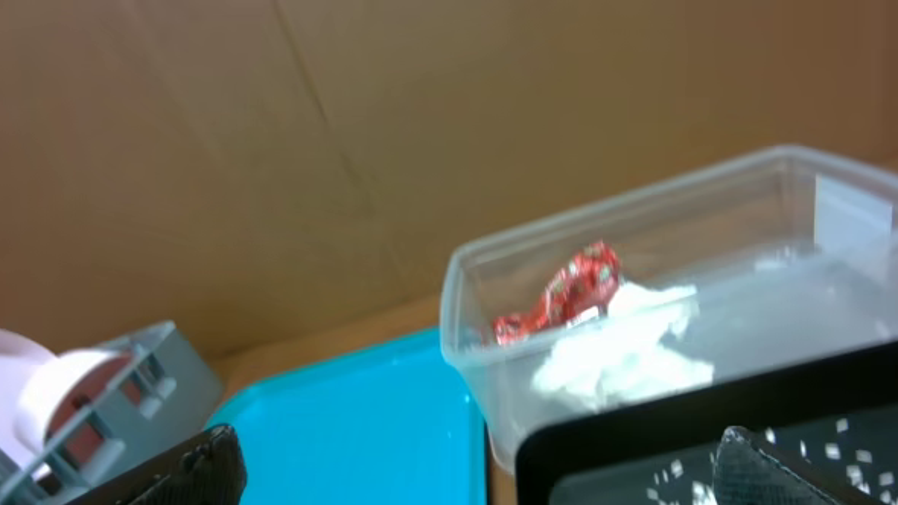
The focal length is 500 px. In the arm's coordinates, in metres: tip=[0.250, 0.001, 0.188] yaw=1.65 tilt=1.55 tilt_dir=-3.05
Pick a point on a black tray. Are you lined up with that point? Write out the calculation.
Black tray: pixel (892, 387)
Going straight down, the gripper lands: below the image
Offset right in the image ≈ 0.193 m
Offset up in the image ≈ 0.162 m
Image right, in the arm's axes = (cos(yaw), sin(yaw)) = (cos(1.65), sin(1.65)) = (-0.079, 0.997)
Image up, in the arm's axes = (-sin(yaw), cos(yaw)) = (-0.997, -0.079)
Move = offset right × image right + offset up × image up = 0.193 × (-0.079, 0.997) + 0.162 × (-0.997, -0.079) = (-0.177, 0.180) m
Goal = tip + move = (0.250, 0.001) + (-0.177, 0.180) = (0.073, 0.181) m
Distance to move = √((-0.177)² + 0.180²) = 0.252 m
Lined up (within 0.02 m)? 0.252 ≥ 0.02, so no
